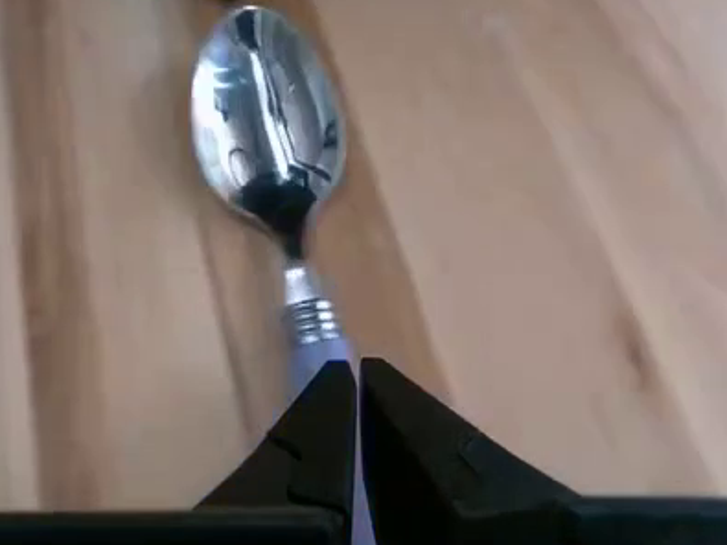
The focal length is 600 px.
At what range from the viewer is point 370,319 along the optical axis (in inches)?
5.25

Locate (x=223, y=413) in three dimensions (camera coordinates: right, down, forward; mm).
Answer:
(-30, 30, 125)

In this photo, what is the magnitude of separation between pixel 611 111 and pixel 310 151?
0.246 feet

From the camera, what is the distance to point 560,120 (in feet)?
0.501

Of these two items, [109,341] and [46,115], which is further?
[46,115]

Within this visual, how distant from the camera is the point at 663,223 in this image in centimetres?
14.3

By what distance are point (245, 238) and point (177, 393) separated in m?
0.039

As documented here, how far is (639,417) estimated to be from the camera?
12.8 cm

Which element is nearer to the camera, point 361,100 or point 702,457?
point 702,457

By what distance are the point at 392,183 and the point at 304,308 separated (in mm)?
39

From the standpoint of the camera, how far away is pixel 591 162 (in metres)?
0.149

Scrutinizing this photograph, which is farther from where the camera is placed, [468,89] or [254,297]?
[468,89]

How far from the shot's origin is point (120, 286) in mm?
134

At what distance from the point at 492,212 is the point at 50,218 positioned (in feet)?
0.350

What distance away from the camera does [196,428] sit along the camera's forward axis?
0.124m

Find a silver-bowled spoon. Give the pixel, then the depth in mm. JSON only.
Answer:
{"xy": [269, 126], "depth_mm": 142}

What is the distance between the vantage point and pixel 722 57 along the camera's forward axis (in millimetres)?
160

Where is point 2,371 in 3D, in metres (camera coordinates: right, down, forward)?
(-0.082, 0.022, 0.126)
